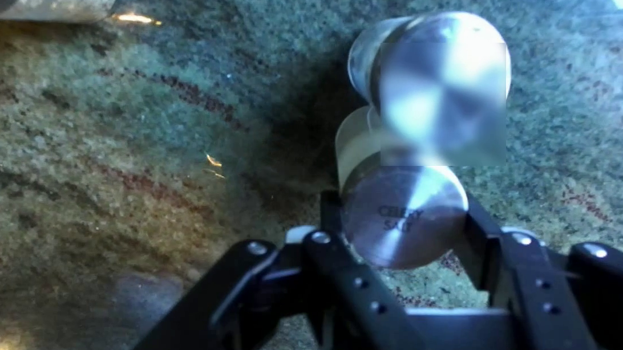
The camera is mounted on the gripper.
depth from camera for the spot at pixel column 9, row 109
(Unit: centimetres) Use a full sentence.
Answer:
The spot at pixel column 9, row 109 appears at a camera distance of 22 cm.
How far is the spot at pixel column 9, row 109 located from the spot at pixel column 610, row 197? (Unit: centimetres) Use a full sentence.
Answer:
The segment joining the spot at pixel column 9, row 109 and the spot at pixel column 610, row 197 has a length of 34 cm.
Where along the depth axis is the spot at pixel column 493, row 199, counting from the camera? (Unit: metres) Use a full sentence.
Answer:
In camera coordinates, the spot at pixel column 493, row 199 has a depth of 0.25 m.
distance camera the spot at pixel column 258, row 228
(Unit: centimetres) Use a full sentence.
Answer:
From the lens, the spot at pixel column 258, row 228 is about 25 cm away.
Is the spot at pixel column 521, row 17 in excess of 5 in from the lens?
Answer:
Yes.
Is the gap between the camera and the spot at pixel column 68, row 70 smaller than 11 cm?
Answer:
No.
